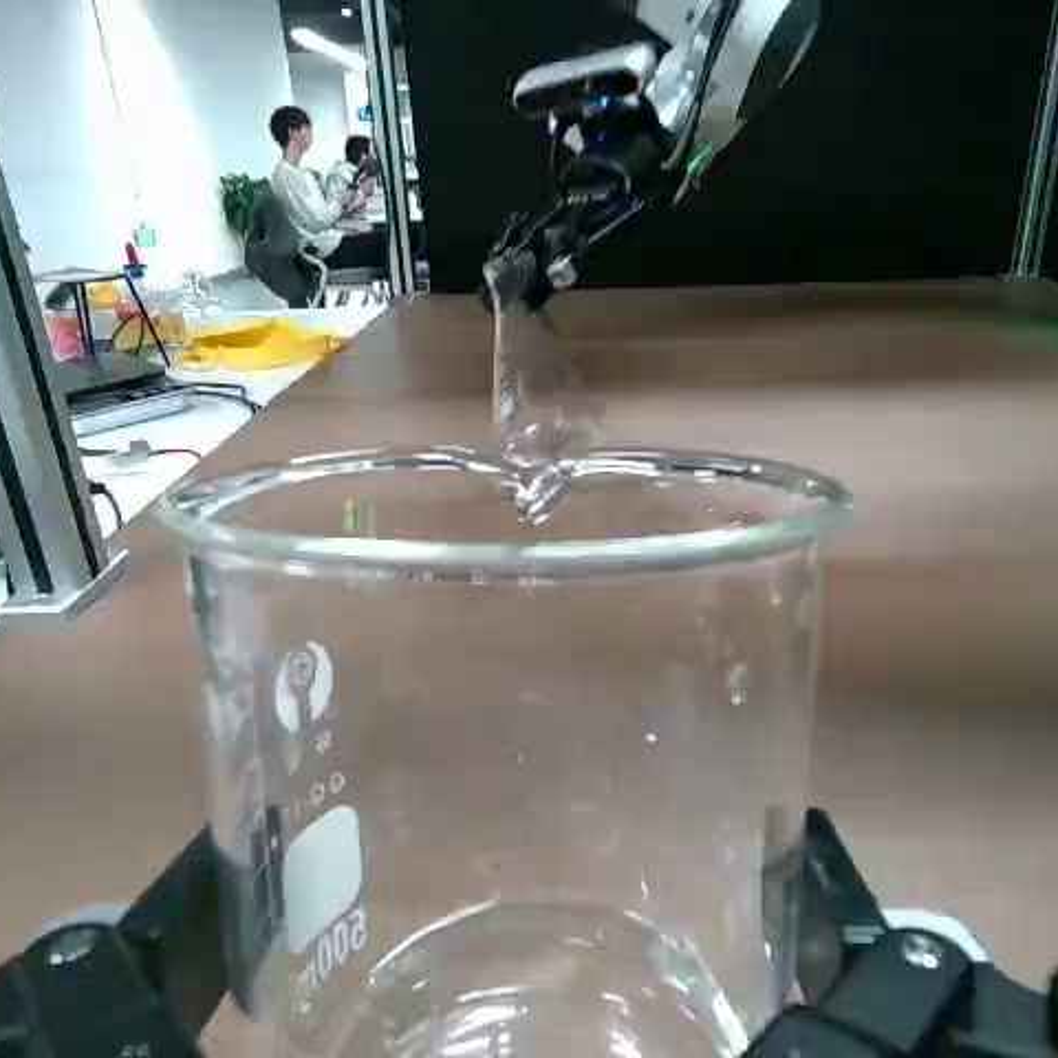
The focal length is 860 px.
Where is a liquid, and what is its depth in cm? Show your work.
Location: (499, 979)
Edges: (369, 980), (710, 980)
Size in the image = 710 - 369 = 341 px
Real size ≈ 5.7 cm
Distance = focal length · real size / size in the image = 860 · 5.7 / 341 = 14.4 cm
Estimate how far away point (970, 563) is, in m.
0.510
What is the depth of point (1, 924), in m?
0.287
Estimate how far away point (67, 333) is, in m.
1.114
